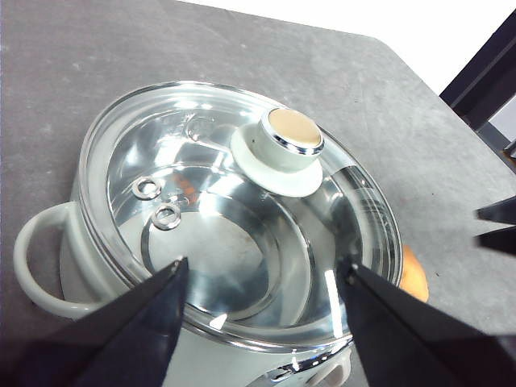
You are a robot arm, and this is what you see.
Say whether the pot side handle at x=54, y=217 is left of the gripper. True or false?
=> True
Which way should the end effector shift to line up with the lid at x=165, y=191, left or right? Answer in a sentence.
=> To line up with the lid at x=165, y=191, the gripper must shift left.
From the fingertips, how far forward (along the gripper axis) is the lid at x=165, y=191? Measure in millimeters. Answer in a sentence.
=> Measured along the approach axis, the fingertips are short of the lid at x=165, y=191 by 178 millimeters.
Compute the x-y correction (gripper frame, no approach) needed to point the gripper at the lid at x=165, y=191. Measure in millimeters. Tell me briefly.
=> Move the gripper 84 millimeters left and 35 millimeters down.
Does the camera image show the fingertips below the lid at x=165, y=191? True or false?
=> True.
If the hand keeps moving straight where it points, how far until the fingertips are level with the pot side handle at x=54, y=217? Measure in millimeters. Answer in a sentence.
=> Only counting the approach direction, the pot side handle at x=54, y=217 is forward of the fingertip plane by 84 millimeters.
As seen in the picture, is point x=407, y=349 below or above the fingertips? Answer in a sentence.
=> Point x=407, y=349 appears below the fingertips in the picture.
